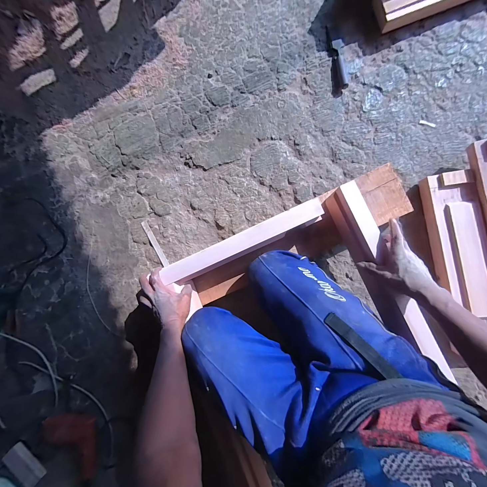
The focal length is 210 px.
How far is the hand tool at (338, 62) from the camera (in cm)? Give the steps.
Edges: (327, 26), (337, 89)
True size across the line of sight ≈ 21.0 cm
Size in pixels = √((337 − 327)² + (89 − 26)²) = 64 px
Distance = focal length × true size ÷ size in pixels = 210 × 21.0 ÷ 64 = 68.9 cm
